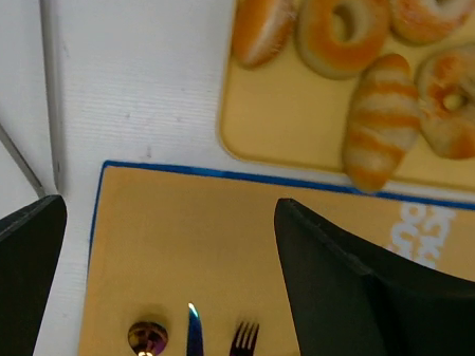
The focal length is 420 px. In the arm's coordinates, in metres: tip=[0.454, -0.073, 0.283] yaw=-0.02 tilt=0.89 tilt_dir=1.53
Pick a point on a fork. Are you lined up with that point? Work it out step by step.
Fork: pixel (242, 351)
Where the gripper would land if it went straight down: (173, 176)
Error right in the image ≈ 0.071 m
Error up in the image ≈ -0.176 m
Image right, in the arm's axes = (cos(yaw), sin(yaw)) = (cos(-0.02), sin(-0.02)) = (1.000, -0.020)
Image up, in the arm's axes = (-sin(yaw), cos(yaw)) = (0.020, 1.000)
Move = error right × image right + error up × image up = 0.071 × (1.000, -0.020) + (-0.176) × (0.020, 1.000) = (0.067, -0.177) m
Target = tip + move = (0.454, -0.073) + (0.067, -0.177) = (0.521, -0.250) m
Length of the move = √(0.067² + (-0.177)²) = 0.189 m
Lined up (within 0.02 m)? 0.189 ≥ 0.02, so no
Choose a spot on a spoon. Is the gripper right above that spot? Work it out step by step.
Spoon: pixel (148, 338)
Where the gripper would land if it went straight down: (173, 176)
Error right in the image ≈ -0.023 m
Error up in the image ≈ -0.153 m
Image right, in the arm's axes = (cos(yaw), sin(yaw)) = (cos(-0.02), sin(-0.02)) = (1.000, -0.020)
Image up, in the arm's axes = (-sin(yaw), cos(yaw)) = (0.020, 1.000)
Move = error right × image right + error up × image up = -0.023 × (1.000, -0.020) + (-0.153) × (0.020, 1.000) = (-0.026, -0.153) m
Target = tip + move = (0.454, -0.073) + (-0.026, -0.153) = (0.428, -0.226) m
Length of the move = √((-0.026)² + (-0.153)²) = 0.155 m
Lined up (within 0.02 m)? 0.155 ≥ 0.02, so no
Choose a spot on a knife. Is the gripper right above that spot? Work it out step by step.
Knife: pixel (195, 336)
Where the gripper would land if it went straight down: (173, 176)
Error right in the image ≈ 0.023 m
Error up in the image ≈ -0.162 m
Image right, in the arm's axes = (cos(yaw), sin(yaw)) = (cos(-0.02), sin(-0.02)) = (1.000, -0.020)
Image up, in the arm's axes = (-sin(yaw), cos(yaw)) = (0.020, 1.000)
Move = error right × image right + error up × image up = 0.023 × (1.000, -0.020) + (-0.162) × (0.020, 1.000) = (0.020, -0.162) m
Target = tip + move = (0.454, -0.073) + (0.020, -0.162) = (0.474, -0.235) m
Length of the move = √(0.020² + (-0.162)²) = 0.163 m
Lined up (within 0.02 m)? 0.163 ≥ 0.02, so no
